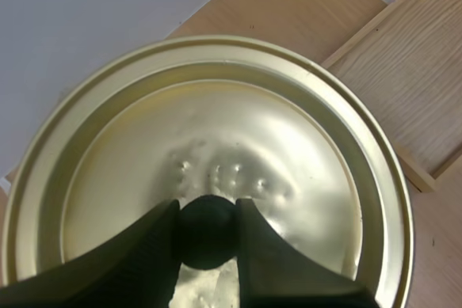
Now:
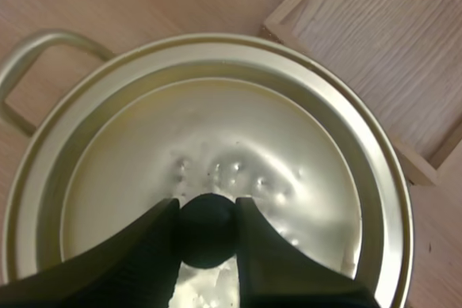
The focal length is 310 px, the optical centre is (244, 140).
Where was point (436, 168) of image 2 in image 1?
[435, 177]
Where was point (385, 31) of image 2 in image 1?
[403, 79]
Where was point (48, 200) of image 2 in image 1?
moved
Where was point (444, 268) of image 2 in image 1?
[445, 260]
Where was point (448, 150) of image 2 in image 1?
[446, 166]
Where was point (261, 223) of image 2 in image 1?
on the gripper
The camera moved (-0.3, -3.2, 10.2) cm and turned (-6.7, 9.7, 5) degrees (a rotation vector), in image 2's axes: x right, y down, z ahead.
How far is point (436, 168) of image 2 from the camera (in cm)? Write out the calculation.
Match in image 1: (435, 177)
Lens distortion: small
Corrected for the turn = (435, 177) rotated by (6.7, -9.7, -5) degrees = (369, 126)
Shift in x = 369 - 436 = -67 px
Pixels from centre = 369 - 244 = 125 px
Depth = (focal length · move right - pixels from centre · move ahead) / shift = (310 · (-0.3) - 125 · 10.2) / (-67) = (-93 - 1275) / (-67) = -1368 / (-67) = 20.4 cm
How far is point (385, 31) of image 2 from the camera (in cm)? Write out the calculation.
Match in image 1: (403, 79)
Lens distortion: small
Corrected for the turn = (403, 79) rotated by (6.7, -9.7, -5) degrees = (338, 35)
Shift in x = 338 - 385 = -47 px
Pixels from centre = 338 - 244 = 94 px
Depth = (focal length · move right - pixels from centre · move ahead) / shift = (310 · (-0.3) - 94 · 10.2) / (-47) = (-93 - 958.8) / (-47) = -1051.8 / (-47) = 22.4 cm
